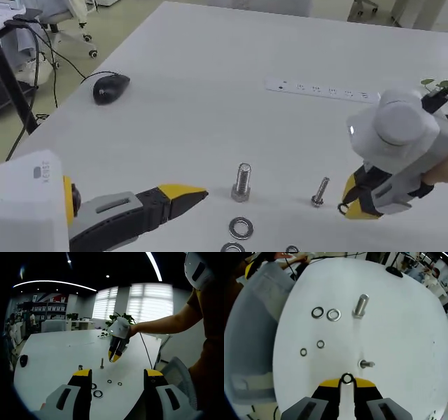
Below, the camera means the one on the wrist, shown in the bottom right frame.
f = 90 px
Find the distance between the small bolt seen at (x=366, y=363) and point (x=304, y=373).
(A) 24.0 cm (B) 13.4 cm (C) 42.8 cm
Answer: B
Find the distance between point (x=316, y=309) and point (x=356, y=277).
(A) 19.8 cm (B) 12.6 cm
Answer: A
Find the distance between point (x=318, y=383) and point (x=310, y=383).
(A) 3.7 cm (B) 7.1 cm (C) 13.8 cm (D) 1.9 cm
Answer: D
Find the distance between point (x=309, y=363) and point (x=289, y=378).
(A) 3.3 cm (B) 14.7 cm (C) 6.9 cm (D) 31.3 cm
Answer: C
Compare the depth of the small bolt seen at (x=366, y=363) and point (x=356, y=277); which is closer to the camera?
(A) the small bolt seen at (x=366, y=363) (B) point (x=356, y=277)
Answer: A
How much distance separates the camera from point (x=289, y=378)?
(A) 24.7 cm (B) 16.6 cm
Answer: B
